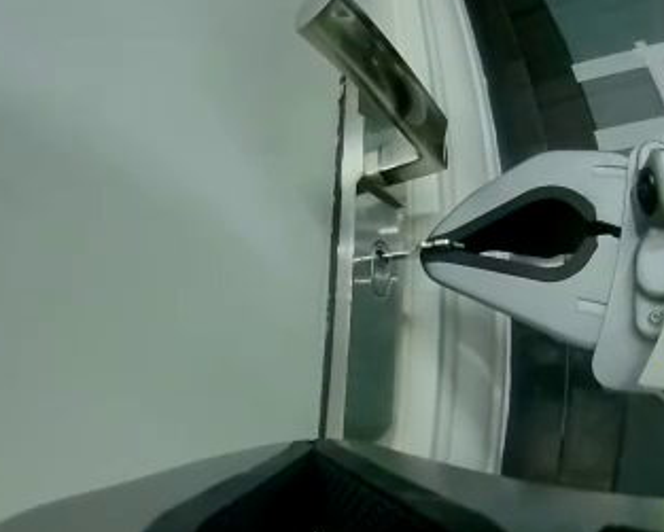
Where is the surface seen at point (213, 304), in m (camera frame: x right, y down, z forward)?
(-0.052, 0.016, 0.132)

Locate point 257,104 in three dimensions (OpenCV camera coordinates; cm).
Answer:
(-3.9, -8.9, 16.3)

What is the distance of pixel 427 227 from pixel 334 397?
152 millimetres

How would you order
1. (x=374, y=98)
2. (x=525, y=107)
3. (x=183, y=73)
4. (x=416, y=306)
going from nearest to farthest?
(x=183, y=73) → (x=374, y=98) → (x=416, y=306) → (x=525, y=107)

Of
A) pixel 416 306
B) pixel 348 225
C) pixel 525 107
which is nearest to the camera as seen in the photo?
pixel 348 225

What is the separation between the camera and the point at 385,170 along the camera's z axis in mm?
212

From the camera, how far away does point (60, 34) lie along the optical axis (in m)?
0.087

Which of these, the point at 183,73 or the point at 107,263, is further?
the point at 183,73

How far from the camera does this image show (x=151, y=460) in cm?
10.1

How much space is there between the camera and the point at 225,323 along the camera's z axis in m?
0.136

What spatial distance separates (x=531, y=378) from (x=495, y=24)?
715mm

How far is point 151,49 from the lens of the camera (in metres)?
0.118

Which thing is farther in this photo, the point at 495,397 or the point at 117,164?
the point at 495,397

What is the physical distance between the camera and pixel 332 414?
6.87 inches

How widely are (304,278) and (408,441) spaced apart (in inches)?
5.85

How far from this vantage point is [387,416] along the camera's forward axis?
207 millimetres

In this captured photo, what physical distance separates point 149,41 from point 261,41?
0.243 ft

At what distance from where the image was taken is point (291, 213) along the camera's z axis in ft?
0.571

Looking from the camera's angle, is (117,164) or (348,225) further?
(348,225)

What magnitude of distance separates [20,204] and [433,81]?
0.340 m

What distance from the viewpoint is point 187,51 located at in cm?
13.2

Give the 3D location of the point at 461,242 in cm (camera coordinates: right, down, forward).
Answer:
(7.1, -1.3, 17.0)

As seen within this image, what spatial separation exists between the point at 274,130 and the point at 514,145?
50.9 cm
